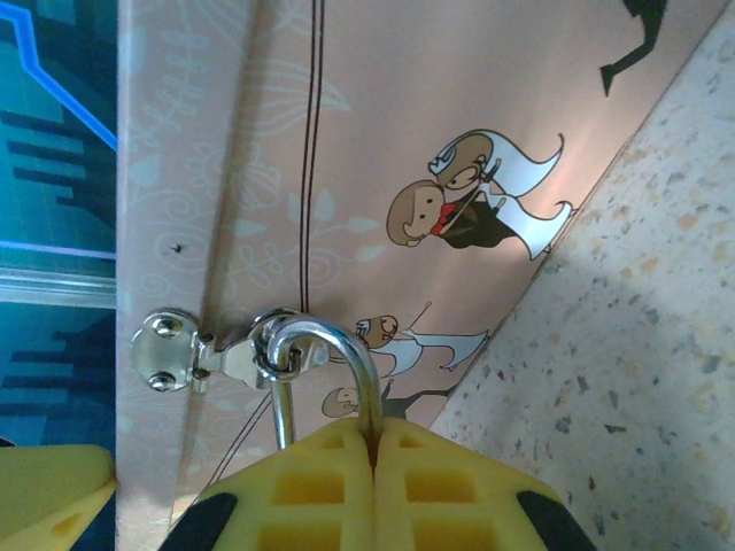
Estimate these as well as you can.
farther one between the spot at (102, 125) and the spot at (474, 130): the spot at (102, 125)
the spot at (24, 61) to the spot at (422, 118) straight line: 62.1 cm
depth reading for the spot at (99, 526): 60.6 cm
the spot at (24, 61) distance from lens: 49.9 cm
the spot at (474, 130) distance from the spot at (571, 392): 5.6 cm
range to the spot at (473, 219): 9.0 cm
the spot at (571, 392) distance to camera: 9.1 cm
